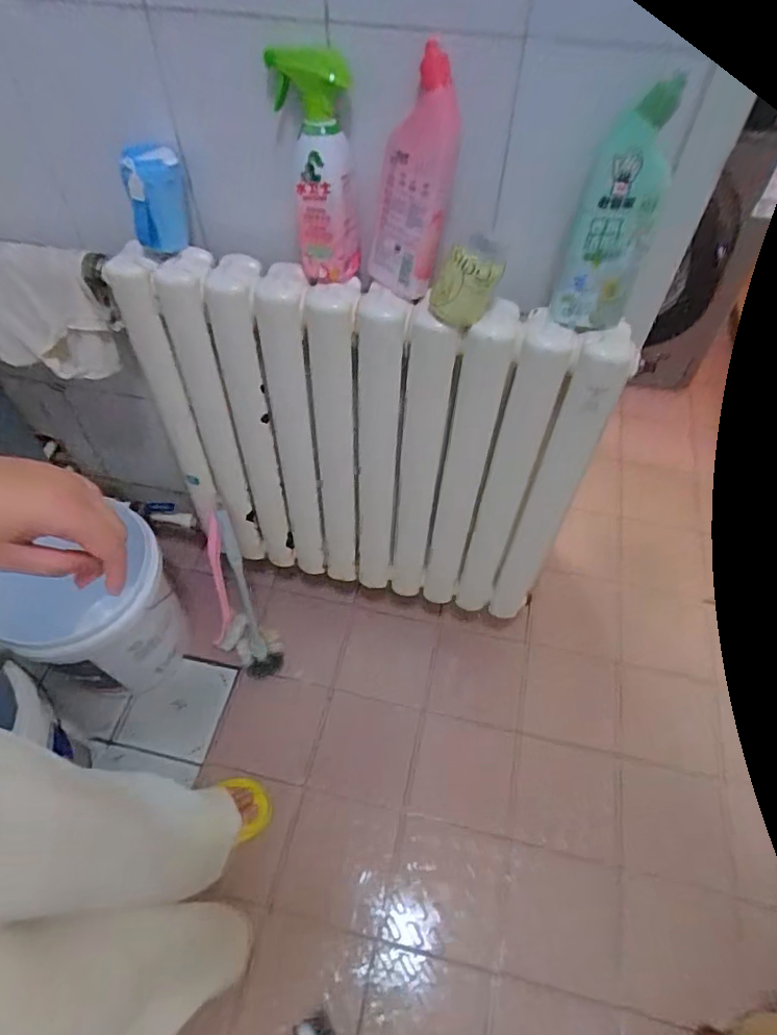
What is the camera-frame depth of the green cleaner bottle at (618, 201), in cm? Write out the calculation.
Edges: (664, 78), (579, 332)
Actual span across the view ≈ 28.9 cm
Span in pixels = √((664 - 579)² + (332 - 78)²) = 268 px
Focal length ≈ 580 px
Distance = focal length · actual span / span in pixels = 580 · 28.9 / 268 = 62.5 cm
